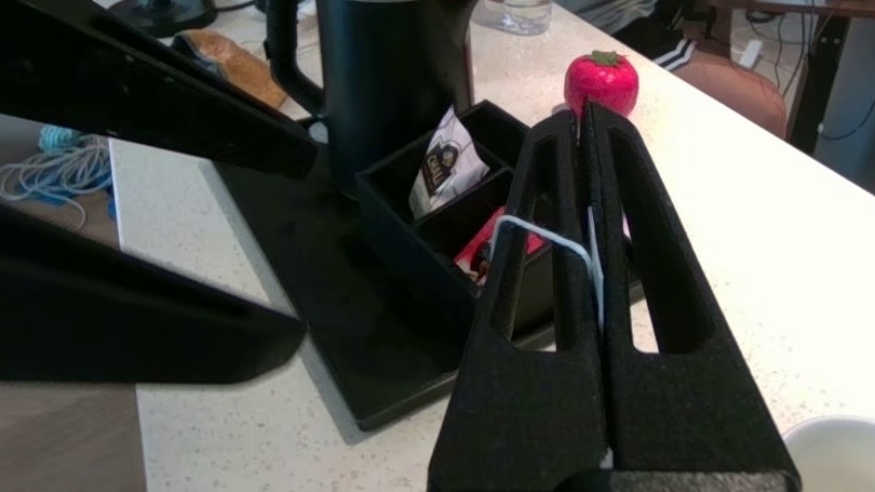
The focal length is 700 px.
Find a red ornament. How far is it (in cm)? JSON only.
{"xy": [600, 77], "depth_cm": 68.9}
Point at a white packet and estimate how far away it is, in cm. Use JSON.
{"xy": [451, 169], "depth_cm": 50.5}
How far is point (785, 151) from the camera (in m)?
0.677
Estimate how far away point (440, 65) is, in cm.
54.2
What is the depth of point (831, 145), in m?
1.890
